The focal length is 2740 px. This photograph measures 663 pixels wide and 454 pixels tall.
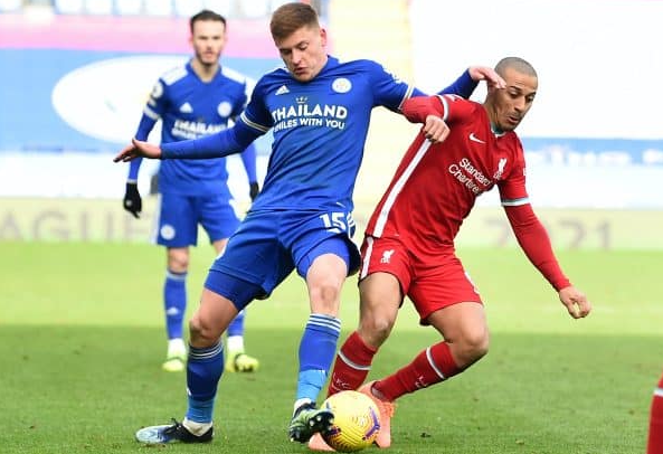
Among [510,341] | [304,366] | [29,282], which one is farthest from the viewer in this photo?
[29,282]

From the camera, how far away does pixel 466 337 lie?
13125 millimetres

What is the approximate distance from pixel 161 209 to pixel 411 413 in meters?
5.34

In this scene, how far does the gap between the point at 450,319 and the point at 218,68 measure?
286 inches

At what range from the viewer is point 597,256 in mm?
35406

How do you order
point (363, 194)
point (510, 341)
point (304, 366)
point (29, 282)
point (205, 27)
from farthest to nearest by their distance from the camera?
point (363, 194), point (29, 282), point (510, 341), point (205, 27), point (304, 366)

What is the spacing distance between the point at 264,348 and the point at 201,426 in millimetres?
9500

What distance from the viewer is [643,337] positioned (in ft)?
82.5

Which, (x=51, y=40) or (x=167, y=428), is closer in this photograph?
(x=167, y=428)

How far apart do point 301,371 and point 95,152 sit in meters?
26.8

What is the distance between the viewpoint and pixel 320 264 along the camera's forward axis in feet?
39.2

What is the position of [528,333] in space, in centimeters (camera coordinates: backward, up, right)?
(-2527, -98, 181)

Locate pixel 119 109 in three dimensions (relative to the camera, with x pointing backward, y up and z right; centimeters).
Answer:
(-3988, 172, -309)

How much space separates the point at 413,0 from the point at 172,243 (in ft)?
78.2

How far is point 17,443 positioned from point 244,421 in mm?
2179

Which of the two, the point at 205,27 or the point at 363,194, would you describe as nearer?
the point at 205,27

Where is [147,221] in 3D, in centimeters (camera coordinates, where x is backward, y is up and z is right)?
(-3522, 6, -237)

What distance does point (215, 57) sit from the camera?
19.9 meters

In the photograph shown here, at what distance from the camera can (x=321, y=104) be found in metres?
12.6

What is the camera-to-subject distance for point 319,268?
1191 cm

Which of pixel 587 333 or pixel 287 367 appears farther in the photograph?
pixel 587 333

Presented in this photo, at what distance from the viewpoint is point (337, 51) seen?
4341cm

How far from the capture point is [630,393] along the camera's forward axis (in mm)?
17640
